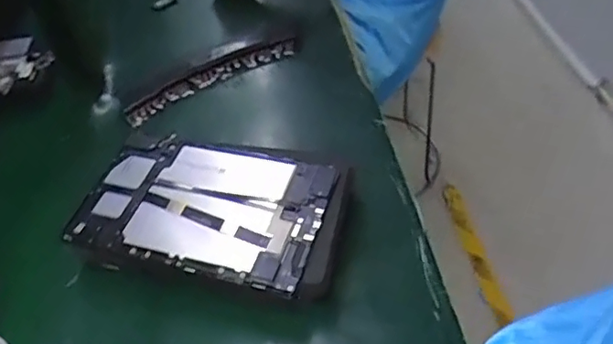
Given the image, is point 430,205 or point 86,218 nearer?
point 86,218

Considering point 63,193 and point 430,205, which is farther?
point 430,205

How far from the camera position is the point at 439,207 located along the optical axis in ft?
4.880

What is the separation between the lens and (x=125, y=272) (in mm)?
541

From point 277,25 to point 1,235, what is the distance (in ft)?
1.606

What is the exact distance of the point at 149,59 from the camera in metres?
1.102

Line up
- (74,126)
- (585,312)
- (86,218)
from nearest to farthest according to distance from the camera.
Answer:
(585,312)
(86,218)
(74,126)

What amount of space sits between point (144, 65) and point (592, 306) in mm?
965

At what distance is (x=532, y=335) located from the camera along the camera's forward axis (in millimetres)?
337

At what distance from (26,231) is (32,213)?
0.026 metres

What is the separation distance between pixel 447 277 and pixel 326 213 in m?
1.109

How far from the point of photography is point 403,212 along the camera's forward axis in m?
0.586

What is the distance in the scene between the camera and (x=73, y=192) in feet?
2.148

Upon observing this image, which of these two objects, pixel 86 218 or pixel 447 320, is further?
pixel 86 218

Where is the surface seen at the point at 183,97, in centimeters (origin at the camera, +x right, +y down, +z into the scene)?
(-16.3, -9.9, 74.7)

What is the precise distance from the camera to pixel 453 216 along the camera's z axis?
4.932 feet

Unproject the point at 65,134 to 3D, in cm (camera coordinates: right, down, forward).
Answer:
(-30.3, -4.7, 71.0)

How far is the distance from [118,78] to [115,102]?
427mm

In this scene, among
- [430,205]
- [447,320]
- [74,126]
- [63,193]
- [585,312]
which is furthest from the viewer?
[430,205]

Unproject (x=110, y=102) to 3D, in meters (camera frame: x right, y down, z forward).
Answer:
(-0.256, -0.090, 0.736)

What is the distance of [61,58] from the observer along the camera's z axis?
72.3 centimetres

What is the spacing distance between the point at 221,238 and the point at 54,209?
23.4cm

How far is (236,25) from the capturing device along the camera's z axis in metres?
0.935
